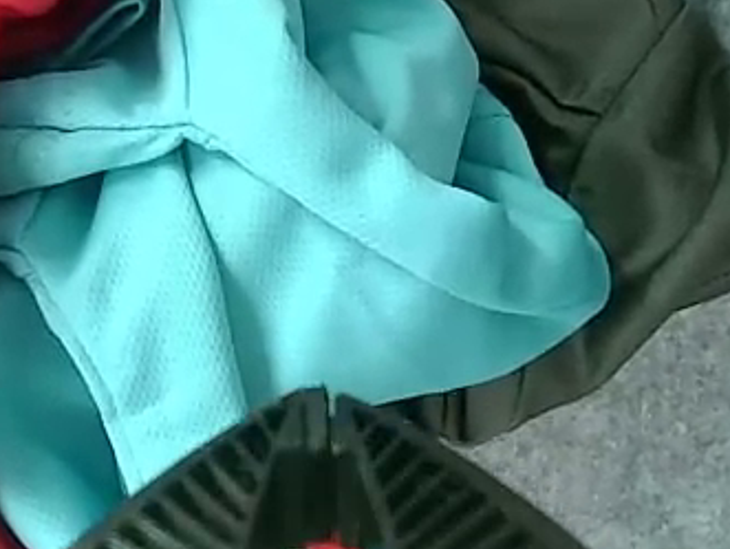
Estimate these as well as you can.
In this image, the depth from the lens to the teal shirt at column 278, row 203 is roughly 7.3 in.
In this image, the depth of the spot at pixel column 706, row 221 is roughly 8.6 in.
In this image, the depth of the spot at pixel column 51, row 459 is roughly 7.4 in.
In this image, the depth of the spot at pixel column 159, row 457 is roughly 7.2 in.
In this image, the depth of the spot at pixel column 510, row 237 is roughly 7.4 in.
